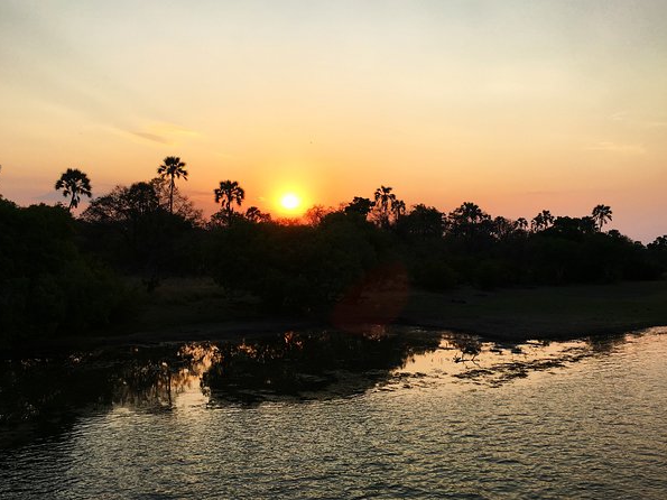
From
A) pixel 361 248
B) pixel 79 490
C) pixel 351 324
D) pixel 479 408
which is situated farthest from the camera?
pixel 361 248

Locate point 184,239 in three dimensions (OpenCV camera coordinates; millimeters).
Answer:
(-19057, -1347, 68498)

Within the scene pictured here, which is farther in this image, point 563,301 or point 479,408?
point 563,301

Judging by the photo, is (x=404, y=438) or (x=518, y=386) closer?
(x=404, y=438)

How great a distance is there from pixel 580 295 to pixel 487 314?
101ft

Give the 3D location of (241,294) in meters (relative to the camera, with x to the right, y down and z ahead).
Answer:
(-10.65, 5.14, 62.09)

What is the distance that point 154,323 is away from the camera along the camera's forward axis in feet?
153

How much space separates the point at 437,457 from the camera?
57.9 feet

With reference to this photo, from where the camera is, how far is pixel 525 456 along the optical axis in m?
17.6

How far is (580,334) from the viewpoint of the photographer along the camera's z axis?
44001 mm

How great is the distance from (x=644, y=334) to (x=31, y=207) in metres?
49.7

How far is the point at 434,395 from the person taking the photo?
2553cm

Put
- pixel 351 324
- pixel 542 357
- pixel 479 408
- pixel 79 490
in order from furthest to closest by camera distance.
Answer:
pixel 351 324, pixel 542 357, pixel 479 408, pixel 79 490

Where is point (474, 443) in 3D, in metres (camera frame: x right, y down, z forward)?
(4.99, 6.84, 18.95)

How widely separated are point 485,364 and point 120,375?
70.5 ft

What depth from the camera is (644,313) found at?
55.7 m

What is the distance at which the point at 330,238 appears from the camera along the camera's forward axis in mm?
56969

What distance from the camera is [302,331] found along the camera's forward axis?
48.7 meters

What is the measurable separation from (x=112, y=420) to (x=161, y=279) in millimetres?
48448

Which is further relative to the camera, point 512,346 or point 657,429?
point 512,346

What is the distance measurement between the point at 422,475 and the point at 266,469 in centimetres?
488

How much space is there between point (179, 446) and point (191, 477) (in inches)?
109

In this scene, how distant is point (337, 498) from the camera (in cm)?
1484
